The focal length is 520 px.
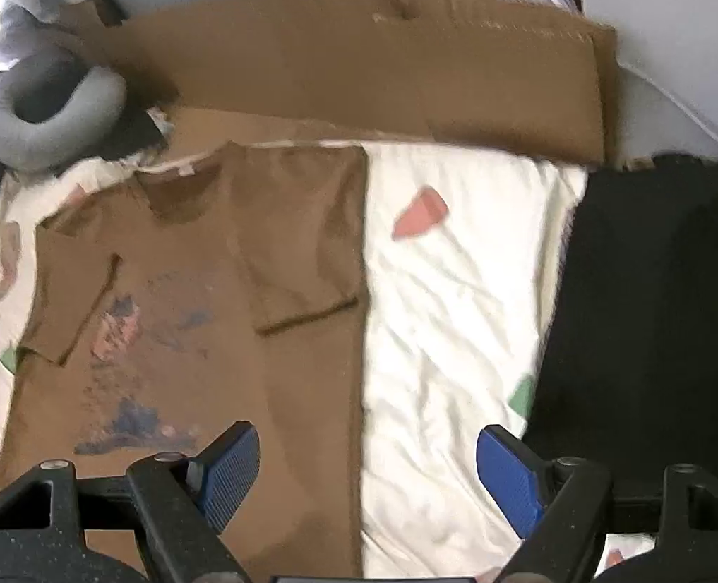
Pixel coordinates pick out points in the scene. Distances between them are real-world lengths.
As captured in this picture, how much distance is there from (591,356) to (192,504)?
352 millimetres

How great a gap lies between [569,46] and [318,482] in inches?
18.48

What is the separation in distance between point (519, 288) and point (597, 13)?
0.282 m

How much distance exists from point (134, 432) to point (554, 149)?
599mm

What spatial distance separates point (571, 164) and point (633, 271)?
0.700ft

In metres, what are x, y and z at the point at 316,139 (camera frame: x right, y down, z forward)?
(-0.062, -0.221, 0.738)

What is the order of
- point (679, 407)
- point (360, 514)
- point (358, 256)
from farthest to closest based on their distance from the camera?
point (358, 256)
point (360, 514)
point (679, 407)

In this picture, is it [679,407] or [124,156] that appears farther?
[124,156]

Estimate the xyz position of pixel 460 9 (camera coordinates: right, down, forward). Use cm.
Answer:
(10.0, -28.4, 46.5)

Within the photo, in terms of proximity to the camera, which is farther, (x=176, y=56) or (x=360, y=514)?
(x=176, y=56)

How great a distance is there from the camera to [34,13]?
676 mm

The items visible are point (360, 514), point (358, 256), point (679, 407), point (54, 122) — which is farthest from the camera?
point (54, 122)

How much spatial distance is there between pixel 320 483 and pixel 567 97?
450 mm

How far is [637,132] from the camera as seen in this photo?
1.584 feet

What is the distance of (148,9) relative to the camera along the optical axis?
71.3cm

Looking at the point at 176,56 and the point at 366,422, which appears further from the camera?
the point at 176,56

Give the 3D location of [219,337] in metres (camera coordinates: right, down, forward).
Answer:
(-0.166, 0.054, 0.608)

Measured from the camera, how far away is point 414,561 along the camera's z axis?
1.374 feet

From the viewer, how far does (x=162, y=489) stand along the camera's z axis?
7.8cm

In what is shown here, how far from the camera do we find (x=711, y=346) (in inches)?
13.01

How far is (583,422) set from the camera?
14.04 inches

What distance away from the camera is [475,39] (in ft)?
1.548

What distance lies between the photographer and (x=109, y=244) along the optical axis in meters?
0.743
